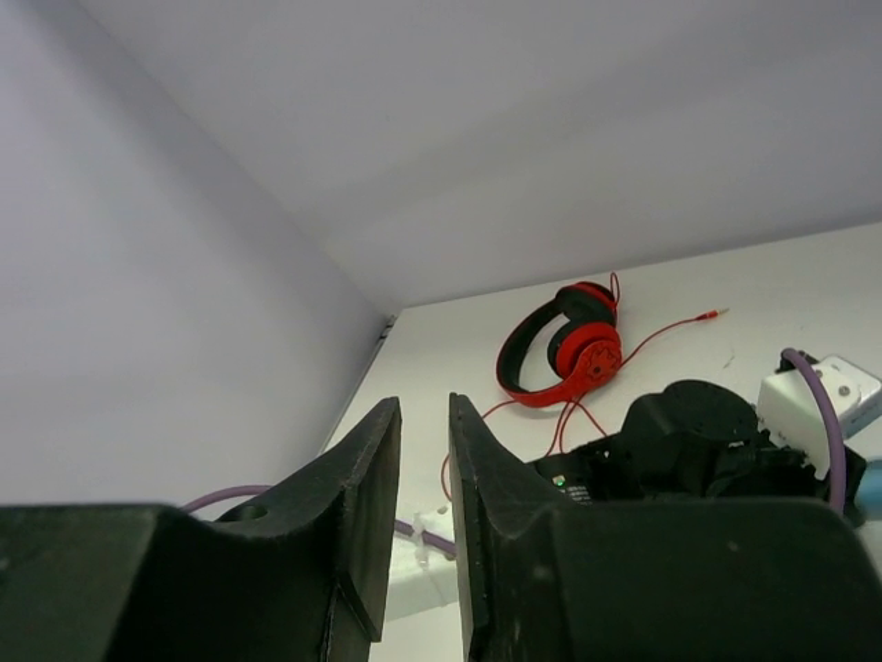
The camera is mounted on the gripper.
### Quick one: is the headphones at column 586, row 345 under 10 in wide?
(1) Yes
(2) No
1

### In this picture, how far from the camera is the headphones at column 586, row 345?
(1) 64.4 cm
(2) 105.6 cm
1

